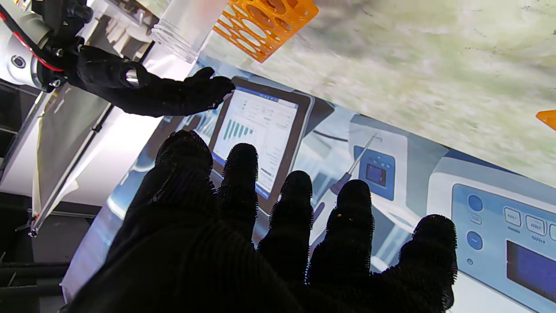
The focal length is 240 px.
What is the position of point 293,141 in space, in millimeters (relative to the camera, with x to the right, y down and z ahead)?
(55, -45, 732)

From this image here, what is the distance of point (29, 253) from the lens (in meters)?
2.67

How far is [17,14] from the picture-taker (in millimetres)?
226

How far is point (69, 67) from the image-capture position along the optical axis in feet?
0.85

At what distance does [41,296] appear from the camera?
2241 mm

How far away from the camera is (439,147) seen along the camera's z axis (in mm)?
530

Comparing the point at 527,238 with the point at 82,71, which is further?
the point at 527,238

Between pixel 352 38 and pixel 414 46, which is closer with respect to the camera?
pixel 414 46

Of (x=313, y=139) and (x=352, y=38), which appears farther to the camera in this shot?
(x=313, y=139)

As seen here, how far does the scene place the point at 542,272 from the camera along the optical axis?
389mm

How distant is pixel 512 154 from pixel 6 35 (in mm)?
568

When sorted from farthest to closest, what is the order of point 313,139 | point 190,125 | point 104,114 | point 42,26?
point 104,114 > point 190,125 > point 313,139 > point 42,26

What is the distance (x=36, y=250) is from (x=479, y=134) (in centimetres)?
403.8

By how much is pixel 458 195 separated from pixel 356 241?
0.50 m

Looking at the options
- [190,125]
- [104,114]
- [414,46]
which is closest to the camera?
[414,46]

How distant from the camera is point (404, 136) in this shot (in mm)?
575

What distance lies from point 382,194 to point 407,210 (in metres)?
0.06

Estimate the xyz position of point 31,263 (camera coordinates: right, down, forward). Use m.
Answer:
(-2.496, 1.096, 2.375)

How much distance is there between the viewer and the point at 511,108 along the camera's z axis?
21.4cm

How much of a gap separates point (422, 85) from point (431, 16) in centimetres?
10.8

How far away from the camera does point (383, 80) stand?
1.009 feet

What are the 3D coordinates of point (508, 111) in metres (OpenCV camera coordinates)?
(0.219, -0.042, 0.220)

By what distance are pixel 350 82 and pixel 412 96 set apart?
10.0 cm
